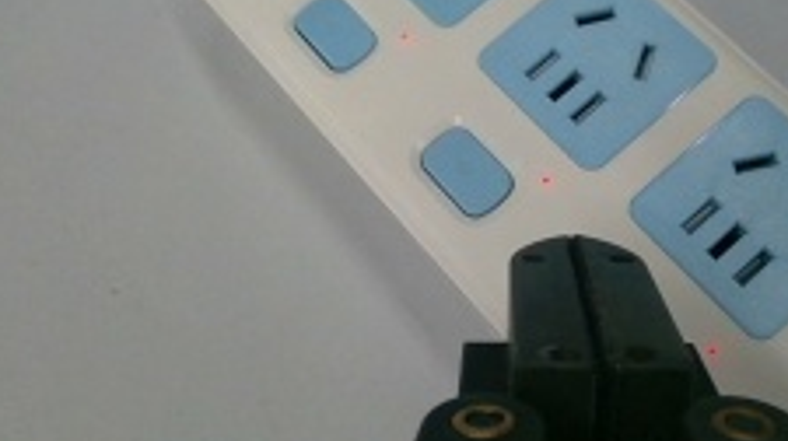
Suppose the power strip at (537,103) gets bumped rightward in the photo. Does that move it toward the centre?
no
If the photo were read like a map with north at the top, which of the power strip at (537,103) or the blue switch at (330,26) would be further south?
the power strip
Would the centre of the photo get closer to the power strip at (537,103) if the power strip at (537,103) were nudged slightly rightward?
no
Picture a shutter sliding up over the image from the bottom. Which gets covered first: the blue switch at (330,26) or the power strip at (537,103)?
the power strip
